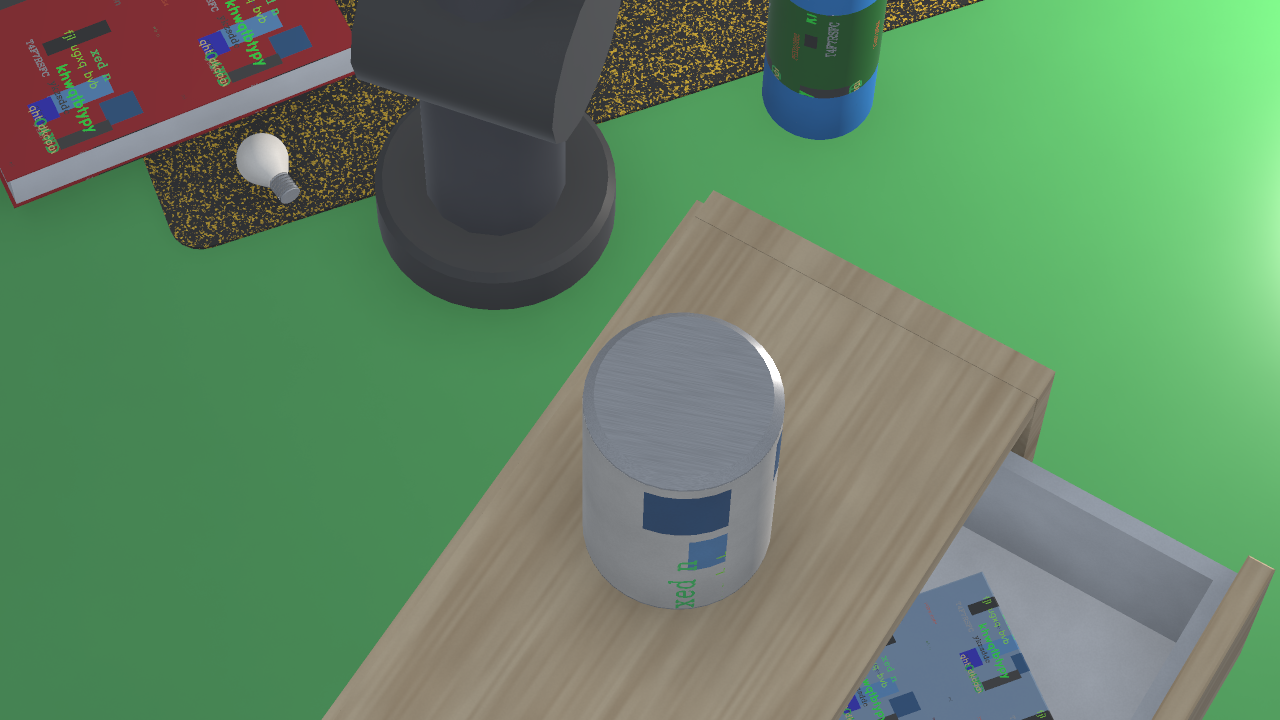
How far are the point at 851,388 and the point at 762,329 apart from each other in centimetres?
4.4

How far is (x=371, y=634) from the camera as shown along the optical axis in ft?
5.408

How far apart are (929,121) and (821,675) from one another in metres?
0.572

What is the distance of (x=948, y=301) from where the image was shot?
1745 millimetres

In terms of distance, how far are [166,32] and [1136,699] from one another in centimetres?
67.8

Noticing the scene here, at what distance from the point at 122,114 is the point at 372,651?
55.1 centimetres

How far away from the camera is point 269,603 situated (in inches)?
65.18

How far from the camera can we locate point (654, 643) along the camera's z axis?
1296 mm

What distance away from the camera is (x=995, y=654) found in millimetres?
1375

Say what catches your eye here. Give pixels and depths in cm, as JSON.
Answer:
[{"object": "can", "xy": [680, 459], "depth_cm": 121.2}]

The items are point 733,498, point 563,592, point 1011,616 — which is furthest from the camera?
point 1011,616

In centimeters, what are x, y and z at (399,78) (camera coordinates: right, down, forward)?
(-11.4, -13.3, 159.3)

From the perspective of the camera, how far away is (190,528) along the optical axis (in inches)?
65.94

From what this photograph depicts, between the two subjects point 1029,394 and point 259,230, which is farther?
point 259,230

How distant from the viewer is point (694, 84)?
5.923 ft

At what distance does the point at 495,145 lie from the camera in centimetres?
164.2

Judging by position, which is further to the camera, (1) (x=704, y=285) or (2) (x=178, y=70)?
(2) (x=178, y=70)

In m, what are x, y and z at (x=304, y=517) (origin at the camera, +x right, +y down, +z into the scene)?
(-0.168, 0.079, 1.679)
